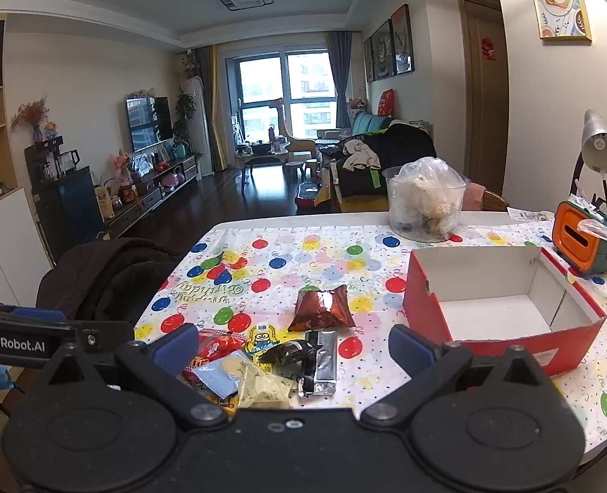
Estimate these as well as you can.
the point at column 161, row 102 camera depth (m)	3.70
the point at column 292, row 144 camera range (m)	4.52
further back: the point at column 451, row 118 or the point at column 372, row 84	point at column 372, row 84
the point at column 96, row 176 depth estimate (m)	2.51
the point at column 267, row 208 camera depth (m)	3.13
camera-to-point at column 126, row 191 distance (m)	2.76
